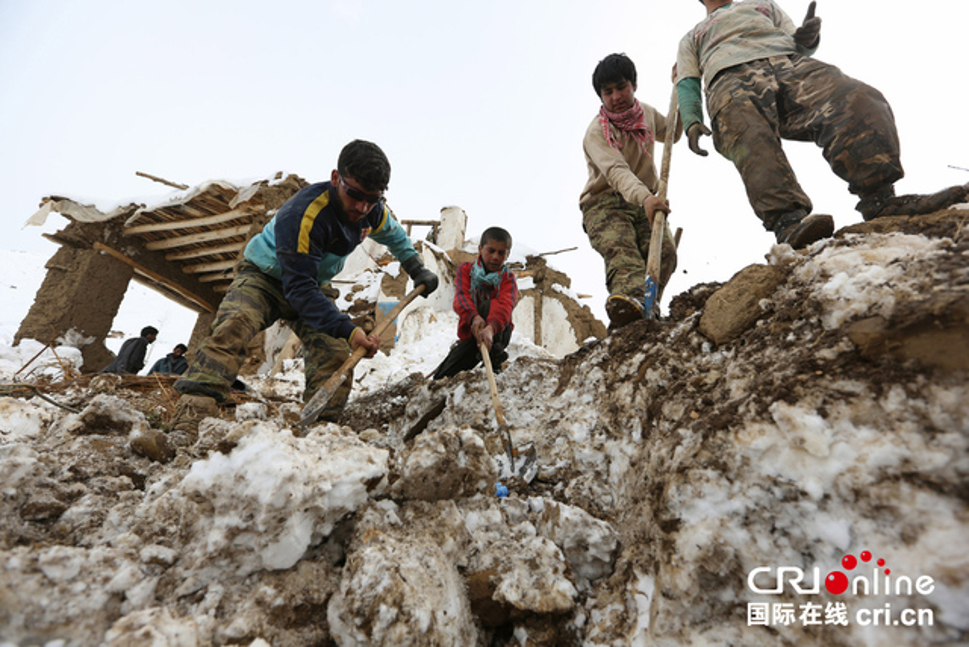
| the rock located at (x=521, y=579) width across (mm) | 301 |
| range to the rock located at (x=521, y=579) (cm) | 146.8 |
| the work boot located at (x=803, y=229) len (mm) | 247 |
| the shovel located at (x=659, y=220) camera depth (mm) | 2700 |
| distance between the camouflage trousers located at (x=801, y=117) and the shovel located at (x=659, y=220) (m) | 0.837 |
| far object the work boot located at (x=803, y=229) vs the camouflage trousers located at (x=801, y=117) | camouflage trousers |
